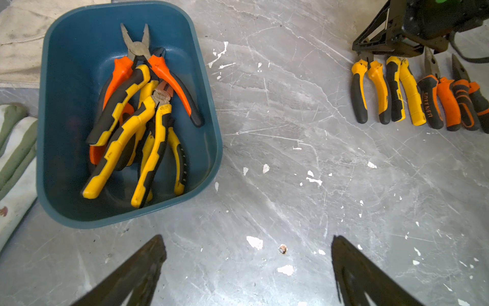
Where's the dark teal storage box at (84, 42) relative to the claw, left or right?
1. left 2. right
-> 1
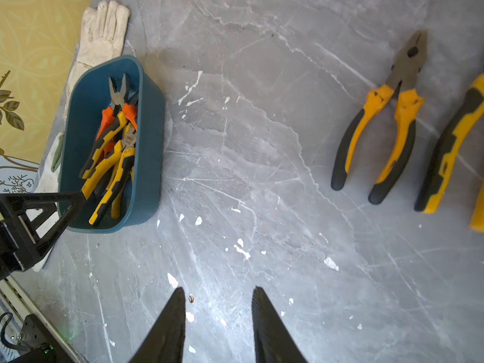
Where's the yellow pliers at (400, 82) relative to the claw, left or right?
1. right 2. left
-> 1
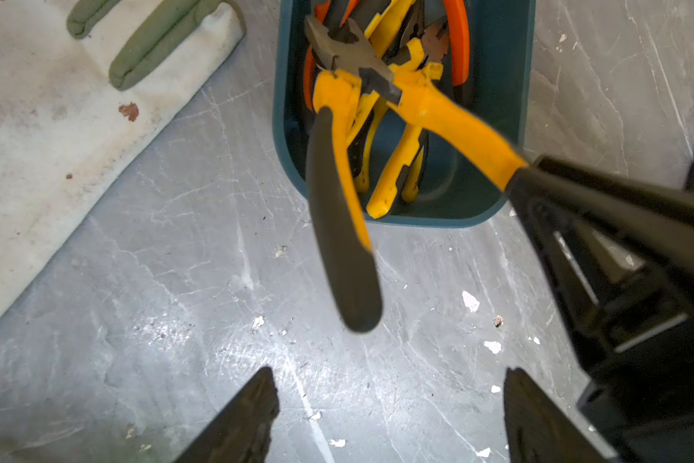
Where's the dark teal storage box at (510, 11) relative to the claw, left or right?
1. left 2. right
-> 2
